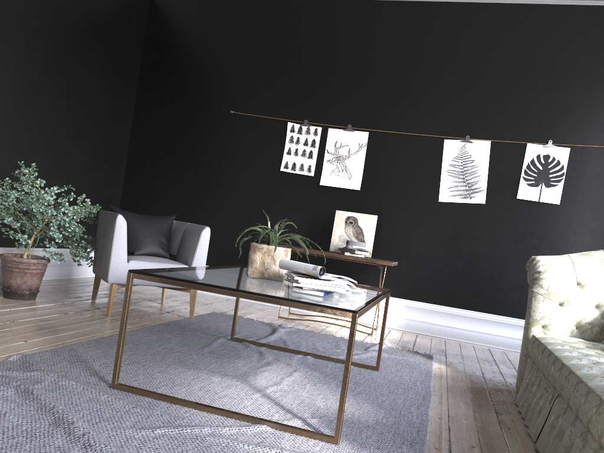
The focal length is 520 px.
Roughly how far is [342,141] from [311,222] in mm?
960

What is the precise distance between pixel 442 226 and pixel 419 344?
1346 millimetres

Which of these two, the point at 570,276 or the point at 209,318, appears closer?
the point at 570,276

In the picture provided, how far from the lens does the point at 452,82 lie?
552 cm

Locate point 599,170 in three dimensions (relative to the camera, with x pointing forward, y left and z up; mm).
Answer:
(5126, -2917, 655)

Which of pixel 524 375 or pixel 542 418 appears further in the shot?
pixel 524 375

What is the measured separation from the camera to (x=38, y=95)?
5.01 m

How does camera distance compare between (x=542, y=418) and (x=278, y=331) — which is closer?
(x=542, y=418)

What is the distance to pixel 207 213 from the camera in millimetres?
6187

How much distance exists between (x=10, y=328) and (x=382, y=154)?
3.90 m

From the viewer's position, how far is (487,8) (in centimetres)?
545

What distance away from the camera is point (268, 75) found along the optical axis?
19.8 feet

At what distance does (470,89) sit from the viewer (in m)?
5.47

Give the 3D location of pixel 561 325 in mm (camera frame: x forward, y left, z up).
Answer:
(3422, -1696, -582)

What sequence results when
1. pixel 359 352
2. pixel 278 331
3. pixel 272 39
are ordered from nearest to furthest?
pixel 359 352 < pixel 278 331 < pixel 272 39

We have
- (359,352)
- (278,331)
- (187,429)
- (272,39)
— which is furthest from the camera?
(272,39)

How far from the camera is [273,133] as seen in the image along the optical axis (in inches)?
237

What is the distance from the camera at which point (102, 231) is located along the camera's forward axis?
4.38m

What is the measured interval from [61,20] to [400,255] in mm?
4165

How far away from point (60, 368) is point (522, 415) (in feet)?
8.20

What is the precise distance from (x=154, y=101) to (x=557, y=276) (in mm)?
4971

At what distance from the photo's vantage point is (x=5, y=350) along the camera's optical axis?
2.81 metres

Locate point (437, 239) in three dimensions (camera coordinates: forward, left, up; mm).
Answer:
(5497, -1429, -23)
